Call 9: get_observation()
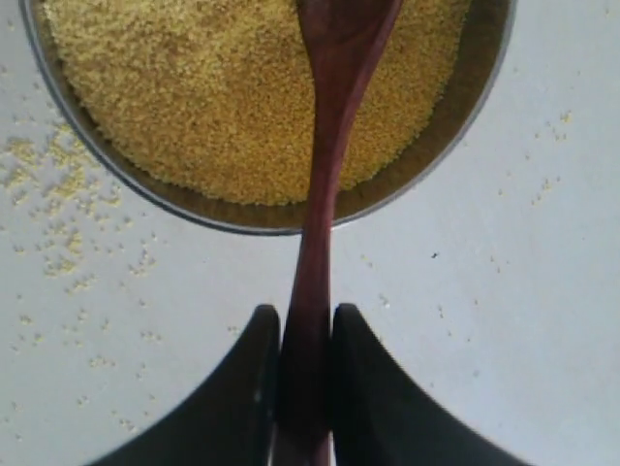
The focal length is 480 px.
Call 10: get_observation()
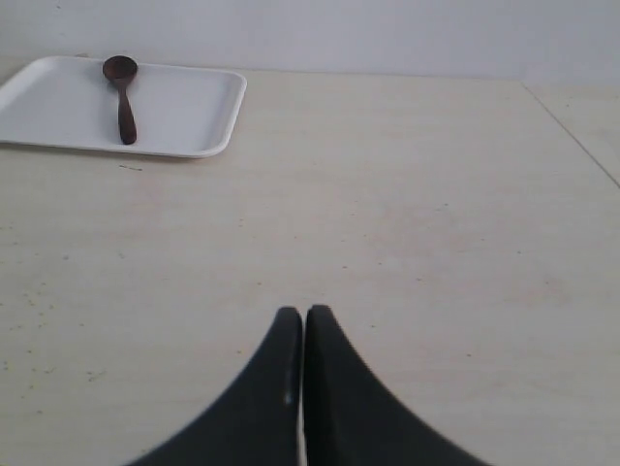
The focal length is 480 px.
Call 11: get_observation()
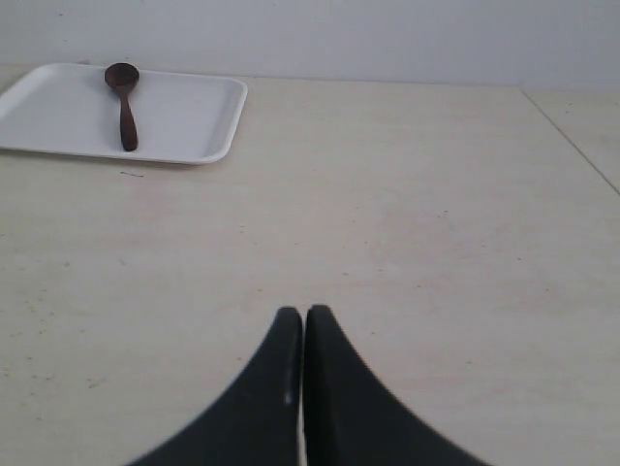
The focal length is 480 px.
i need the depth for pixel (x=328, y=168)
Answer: 477 millimeters
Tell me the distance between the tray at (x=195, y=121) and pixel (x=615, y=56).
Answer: 538 millimeters
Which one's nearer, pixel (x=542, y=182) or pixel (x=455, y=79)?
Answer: Pixel (x=542, y=182)
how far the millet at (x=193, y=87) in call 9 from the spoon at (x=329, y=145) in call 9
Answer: 62 millimeters
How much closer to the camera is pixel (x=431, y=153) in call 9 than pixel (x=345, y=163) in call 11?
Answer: 326 millimeters
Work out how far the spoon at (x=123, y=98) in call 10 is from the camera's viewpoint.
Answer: 527 millimeters
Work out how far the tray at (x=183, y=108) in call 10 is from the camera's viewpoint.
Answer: 537 millimeters
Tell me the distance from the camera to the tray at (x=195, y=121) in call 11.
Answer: 531 millimeters
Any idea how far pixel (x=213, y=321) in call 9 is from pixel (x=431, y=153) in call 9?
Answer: 132 millimeters
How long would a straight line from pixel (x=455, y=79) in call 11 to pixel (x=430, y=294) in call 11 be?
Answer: 390 millimeters
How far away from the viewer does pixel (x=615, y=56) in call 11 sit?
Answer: 622 millimeters
